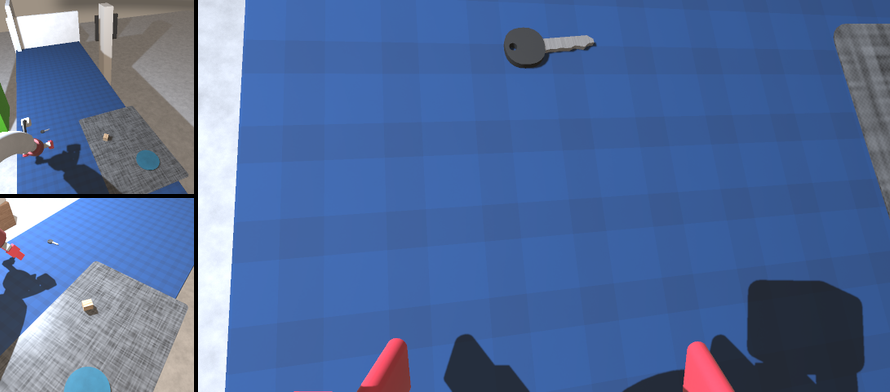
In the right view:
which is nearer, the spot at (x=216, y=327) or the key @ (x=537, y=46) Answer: key @ (x=537, y=46)
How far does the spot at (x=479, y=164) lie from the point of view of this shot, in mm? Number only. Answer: 180
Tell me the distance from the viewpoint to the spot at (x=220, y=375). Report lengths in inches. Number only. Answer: 31.2
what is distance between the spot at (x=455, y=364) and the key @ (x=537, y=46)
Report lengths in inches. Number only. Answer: 5.9
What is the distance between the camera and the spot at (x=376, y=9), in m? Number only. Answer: 0.187
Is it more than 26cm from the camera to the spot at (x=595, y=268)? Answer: No.
